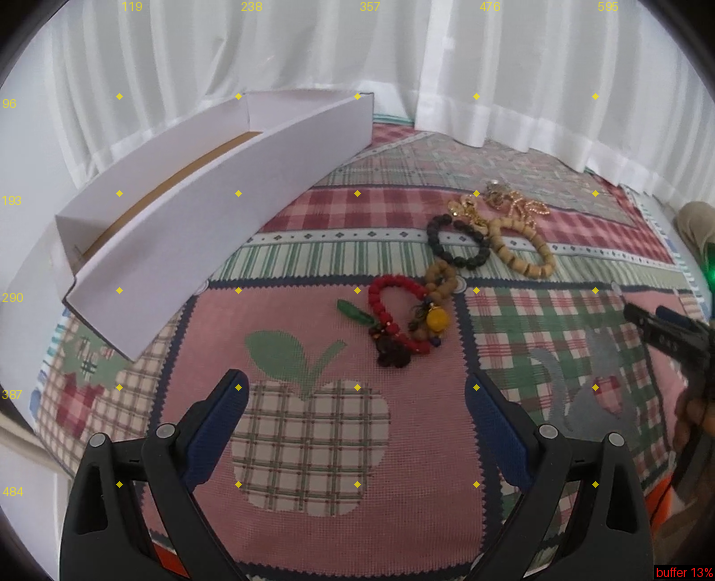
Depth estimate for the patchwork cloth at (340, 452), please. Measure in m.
0.16m
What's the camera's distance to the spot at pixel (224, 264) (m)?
0.26m
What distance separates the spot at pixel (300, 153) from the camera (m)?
0.29m
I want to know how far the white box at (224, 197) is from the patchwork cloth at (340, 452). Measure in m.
0.23m
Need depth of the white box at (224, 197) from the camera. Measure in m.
0.23m
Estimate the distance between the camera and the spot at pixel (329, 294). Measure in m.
0.24m
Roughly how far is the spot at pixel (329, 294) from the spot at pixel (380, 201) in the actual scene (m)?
0.15m
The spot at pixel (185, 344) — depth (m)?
0.21m
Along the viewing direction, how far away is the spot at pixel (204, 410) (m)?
0.08m
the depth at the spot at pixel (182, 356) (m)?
0.20m
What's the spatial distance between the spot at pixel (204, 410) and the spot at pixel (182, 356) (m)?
0.16m
